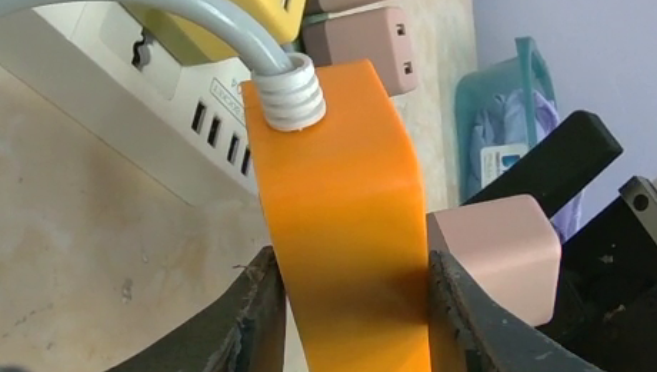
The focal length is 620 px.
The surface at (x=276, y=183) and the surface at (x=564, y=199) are 5.7 inches apart.
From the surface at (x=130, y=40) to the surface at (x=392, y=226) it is 4.6 inches.
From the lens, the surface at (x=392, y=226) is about 4.7 inches away.
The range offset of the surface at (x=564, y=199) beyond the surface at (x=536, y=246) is 1.9 inches.
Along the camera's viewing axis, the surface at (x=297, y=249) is 4.7 inches out.
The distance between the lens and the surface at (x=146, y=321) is 9.1 inches.
